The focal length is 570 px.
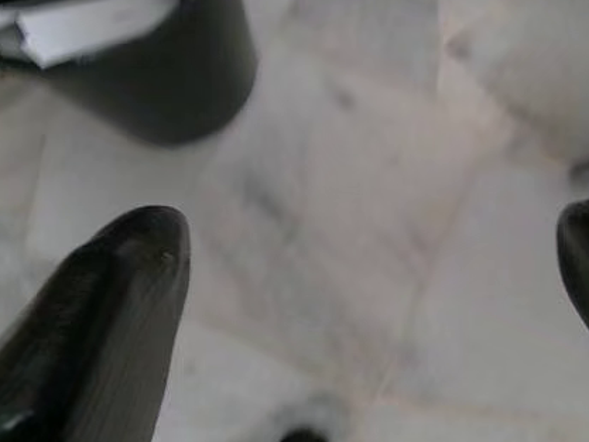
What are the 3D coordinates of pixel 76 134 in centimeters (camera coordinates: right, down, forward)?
(-30.1, -12.0, 79.3)

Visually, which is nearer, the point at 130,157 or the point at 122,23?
the point at 122,23

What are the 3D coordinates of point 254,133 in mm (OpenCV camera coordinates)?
(-51, -113, 730)

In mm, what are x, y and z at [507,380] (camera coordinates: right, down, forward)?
(242, 181, 653)

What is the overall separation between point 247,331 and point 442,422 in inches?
9.63

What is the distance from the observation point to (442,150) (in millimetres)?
704

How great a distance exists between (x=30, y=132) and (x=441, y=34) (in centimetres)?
58.4

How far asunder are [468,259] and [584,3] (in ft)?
1.365

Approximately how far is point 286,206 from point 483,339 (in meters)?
0.280

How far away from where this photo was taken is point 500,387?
653 millimetres

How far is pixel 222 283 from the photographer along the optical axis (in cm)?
69.9

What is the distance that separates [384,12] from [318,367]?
0.466 m

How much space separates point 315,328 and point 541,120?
38.7 centimetres

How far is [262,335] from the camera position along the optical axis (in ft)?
2.240

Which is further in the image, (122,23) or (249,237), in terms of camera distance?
(249,237)

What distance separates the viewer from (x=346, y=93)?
729 mm

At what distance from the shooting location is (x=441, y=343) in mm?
662

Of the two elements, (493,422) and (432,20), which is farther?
(432,20)

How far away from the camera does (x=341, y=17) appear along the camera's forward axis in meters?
0.753

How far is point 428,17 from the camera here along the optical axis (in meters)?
0.746

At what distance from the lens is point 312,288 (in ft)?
2.253
